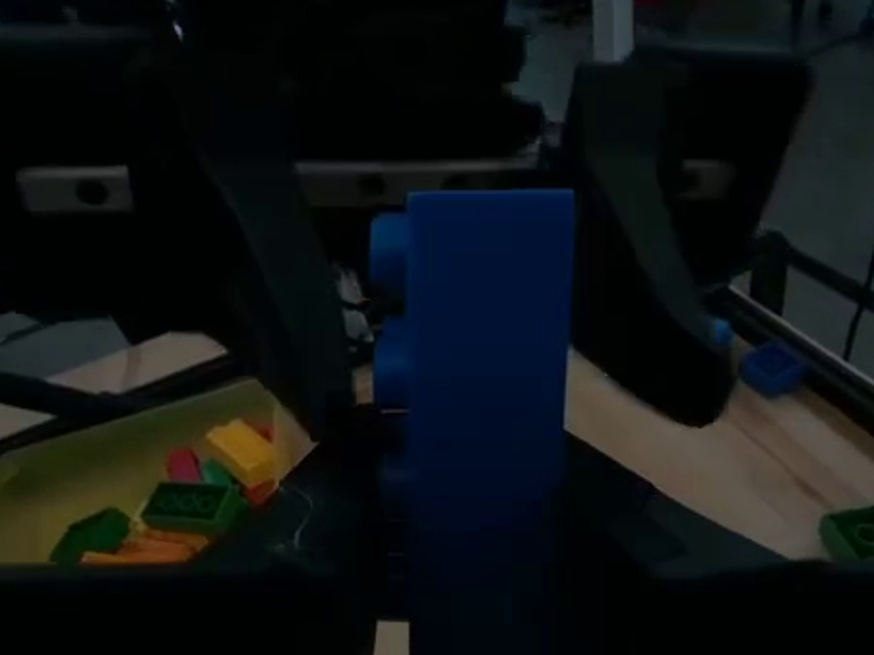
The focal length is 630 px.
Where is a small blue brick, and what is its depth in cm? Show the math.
Position in the image: (772, 369)
Endpoints: (753, 388), (790, 351)
Span in pixels = √((790 − 753)² + (388 − 351)²) = 52 px
Actual span ≈ 3.9 cm
Distance = focal length × actual span / span in pixels = 630 × 3.9 / 52 = 47.2 cm
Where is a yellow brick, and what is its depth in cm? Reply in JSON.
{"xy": [243, 450], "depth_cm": 48.3}
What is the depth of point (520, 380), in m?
0.074
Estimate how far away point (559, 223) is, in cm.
7.0
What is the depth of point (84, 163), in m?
0.126
